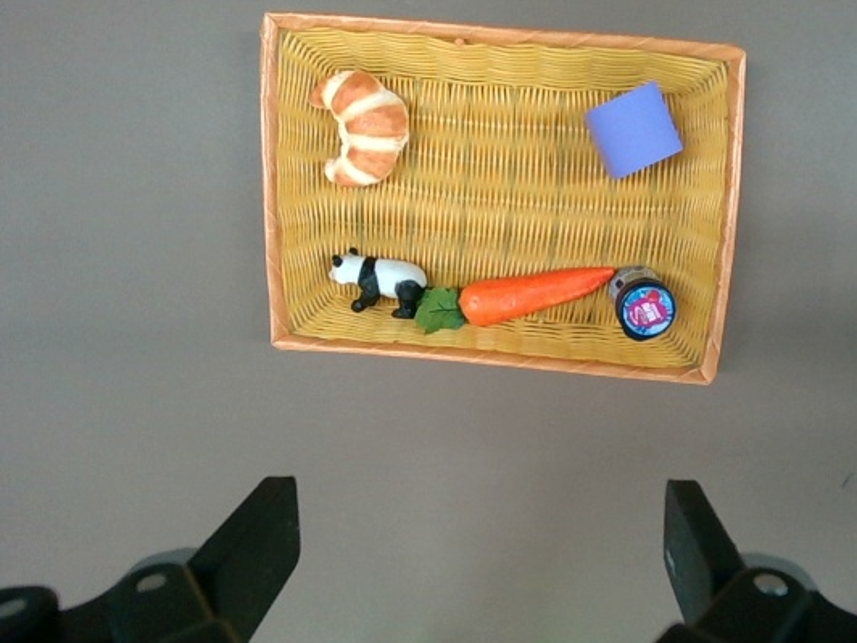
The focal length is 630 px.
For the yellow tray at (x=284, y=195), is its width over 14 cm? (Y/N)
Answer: Y.
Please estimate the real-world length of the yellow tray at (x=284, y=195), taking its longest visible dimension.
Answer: 40.3 cm.
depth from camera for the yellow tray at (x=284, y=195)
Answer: 55.3 cm.
